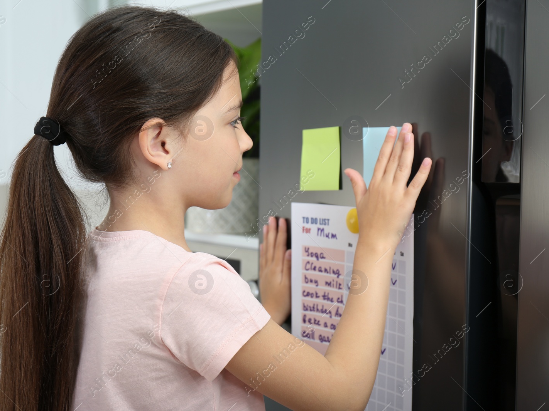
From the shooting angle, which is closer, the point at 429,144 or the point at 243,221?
the point at 429,144

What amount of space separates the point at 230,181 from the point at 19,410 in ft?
1.49

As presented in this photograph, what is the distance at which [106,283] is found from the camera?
1.87 ft

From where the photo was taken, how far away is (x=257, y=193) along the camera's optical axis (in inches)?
49.7

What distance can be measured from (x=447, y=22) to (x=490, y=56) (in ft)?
0.22

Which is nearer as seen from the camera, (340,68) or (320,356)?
(320,356)

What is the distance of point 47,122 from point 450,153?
1.77ft

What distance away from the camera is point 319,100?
718 millimetres

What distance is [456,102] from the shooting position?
1.77ft

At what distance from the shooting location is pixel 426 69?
1.84ft

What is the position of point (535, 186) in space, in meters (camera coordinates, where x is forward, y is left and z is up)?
(0.51, -0.31, 0.02)

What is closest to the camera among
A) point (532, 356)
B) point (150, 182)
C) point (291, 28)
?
point (532, 356)

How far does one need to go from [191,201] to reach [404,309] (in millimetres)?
344

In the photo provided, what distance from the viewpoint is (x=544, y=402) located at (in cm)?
53

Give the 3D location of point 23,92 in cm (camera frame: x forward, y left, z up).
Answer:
(140, 79, 36)

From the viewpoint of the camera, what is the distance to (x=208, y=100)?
0.62 meters

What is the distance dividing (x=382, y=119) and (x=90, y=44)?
16.4 inches

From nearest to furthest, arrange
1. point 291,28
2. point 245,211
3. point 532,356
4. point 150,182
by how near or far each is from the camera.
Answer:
point 532,356 < point 150,182 < point 291,28 < point 245,211

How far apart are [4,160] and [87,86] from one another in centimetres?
100

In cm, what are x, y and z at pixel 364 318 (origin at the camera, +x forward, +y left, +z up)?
(58, -12, -15)

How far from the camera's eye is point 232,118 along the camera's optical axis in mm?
646

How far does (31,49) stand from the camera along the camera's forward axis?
141cm
